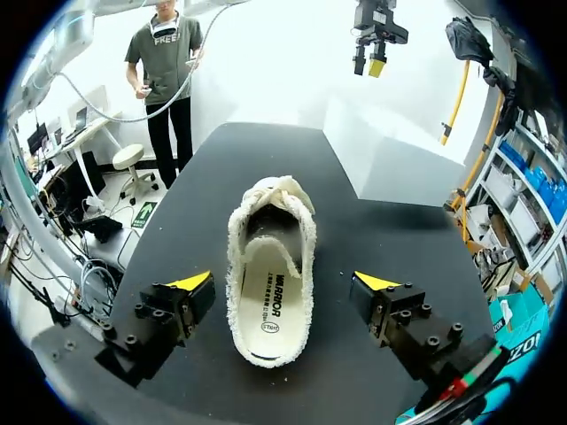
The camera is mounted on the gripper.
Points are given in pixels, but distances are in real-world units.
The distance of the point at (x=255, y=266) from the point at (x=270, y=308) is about 5.2 cm.
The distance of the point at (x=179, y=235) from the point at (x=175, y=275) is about 7.1 cm.
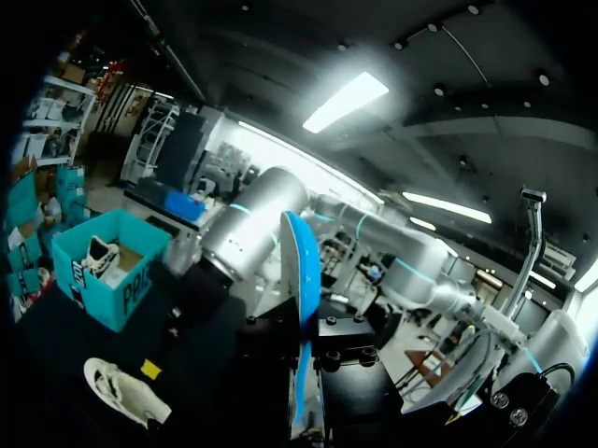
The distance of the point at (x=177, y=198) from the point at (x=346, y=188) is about 503.0 cm.
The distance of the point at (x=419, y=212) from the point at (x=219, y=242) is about 663.1 cm.
